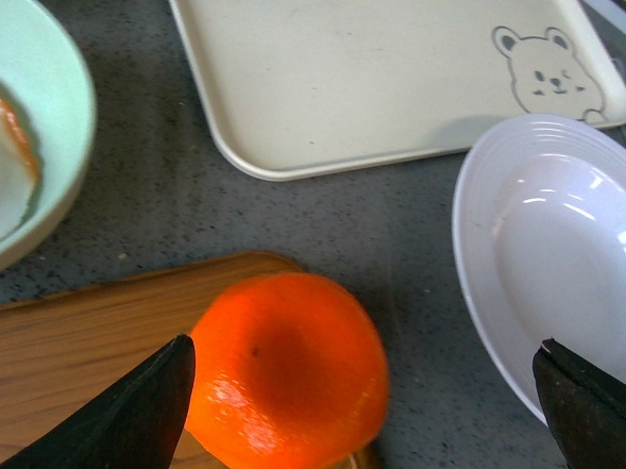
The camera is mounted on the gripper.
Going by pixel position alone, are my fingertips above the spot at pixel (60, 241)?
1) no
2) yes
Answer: 1)
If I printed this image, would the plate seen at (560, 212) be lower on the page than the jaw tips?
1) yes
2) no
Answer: 2)
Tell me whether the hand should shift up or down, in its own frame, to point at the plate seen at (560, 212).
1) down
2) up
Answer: 1)
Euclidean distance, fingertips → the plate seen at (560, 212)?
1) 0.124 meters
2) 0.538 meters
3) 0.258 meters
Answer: 3)
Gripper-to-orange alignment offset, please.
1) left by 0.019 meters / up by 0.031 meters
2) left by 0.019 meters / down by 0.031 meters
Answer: 2)
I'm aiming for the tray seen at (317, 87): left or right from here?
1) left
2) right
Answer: 1)
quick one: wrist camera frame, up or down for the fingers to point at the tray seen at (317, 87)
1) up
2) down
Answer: 1)
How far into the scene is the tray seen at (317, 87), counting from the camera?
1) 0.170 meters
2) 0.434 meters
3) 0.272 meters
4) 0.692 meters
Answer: 3)
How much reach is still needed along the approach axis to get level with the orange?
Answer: 0.015 meters
